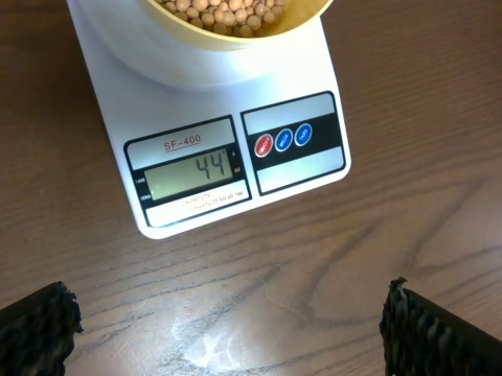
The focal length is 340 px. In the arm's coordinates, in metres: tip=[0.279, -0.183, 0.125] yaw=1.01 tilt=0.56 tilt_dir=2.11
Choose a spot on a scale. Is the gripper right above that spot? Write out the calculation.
Scale: pixel (224, 119)
Spot straight below the gripper: (176, 245)
Gap right in the image ≈ 0.025 m
Gap up in the image ≈ 0.080 m
Image right, in the arm's axes = (cos(yaw), sin(yaw)) = (cos(1.01), sin(1.01)) = (0.532, 0.847)
Image up, in the arm's axes = (-sin(yaw), cos(yaw)) = (-0.847, 0.532)
Move = gap right × image right + gap up × image up = 0.025 × (0.532, 0.847) + 0.080 × (-0.847, 0.532) = (-0.054, 0.064) m
Target = tip + move = (0.279, -0.183) + (-0.054, 0.064) = (0.225, -0.119) m
Length of the move = √((-0.054)² + 0.064²) = 0.084 m
Lined up (within 0.02 m)? 0.084 ≥ 0.02, so no
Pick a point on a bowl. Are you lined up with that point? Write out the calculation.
Bowl: pixel (212, 42)
Spot straight below the gripper: (176, 245)
Gap right in the image ≈ 0.006 m
Gap up in the image ≈ 0.100 m
Image right, in the arm's axes = (cos(yaw), sin(yaw)) = (cos(1.01), sin(1.01)) = (0.532, 0.847)
Image up, in the arm's axes = (-sin(yaw), cos(yaw)) = (-0.847, 0.532)
Move = gap right × image right + gap up × image up = 0.006 × (0.532, 0.847) + 0.100 × (-0.847, 0.532) = (-0.082, 0.058) m
Target = tip + move = (0.279, -0.183) + (-0.082, 0.058) = (0.197, -0.125) m
Length of the move = √((-0.082)² + 0.058²) = 0.100 m
Lined up (within 0.02 m)? 0.100 ≥ 0.02, so no
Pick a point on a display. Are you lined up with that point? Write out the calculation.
Display: pixel (199, 171)
Spot straight below the gripper: (176, 245)
Gap right in the image ≈ 0.012 m
Gap up in the image ≈ 0.047 m
Image right, in the arm's axes = (cos(yaw), sin(yaw)) = (cos(1.01), sin(1.01)) = (0.532, 0.847)
Image up, in the arm's axes = (-sin(yaw), cos(yaw)) = (-0.847, 0.532)
Move = gap right × image right + gap up × image up = 0.012 × (0.532, 0.847) + 0.047 × (-0.847, 0.532) = (-0.033, 0.035) m
Target = tip + move = (0.279, -0.183) + (-0.033, 0.035) = (0.246, -0.148) m
Length of the move = √((-0.033)² + 0.035²) = 0.048 m
Lined up (within 0.02 m)? 0.048 ≥ 0.02, so no
